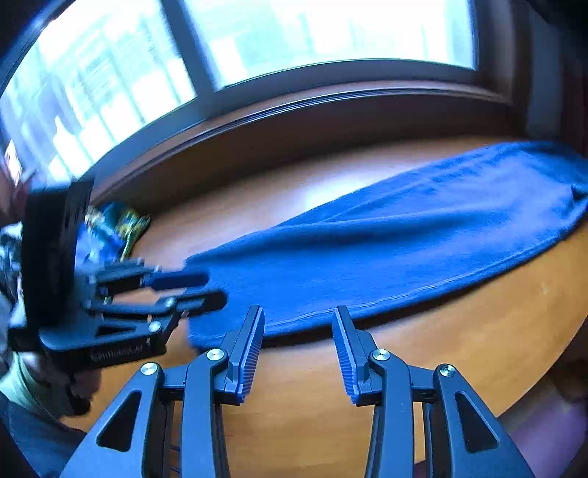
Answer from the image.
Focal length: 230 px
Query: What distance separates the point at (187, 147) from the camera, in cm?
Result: 34.7
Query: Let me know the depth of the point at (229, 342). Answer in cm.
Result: 8.9
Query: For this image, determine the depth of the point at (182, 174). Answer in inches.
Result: 15.1
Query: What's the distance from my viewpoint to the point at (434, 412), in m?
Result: 0.052
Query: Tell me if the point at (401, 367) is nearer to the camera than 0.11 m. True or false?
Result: true
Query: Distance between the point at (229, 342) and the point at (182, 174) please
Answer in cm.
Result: 39.6
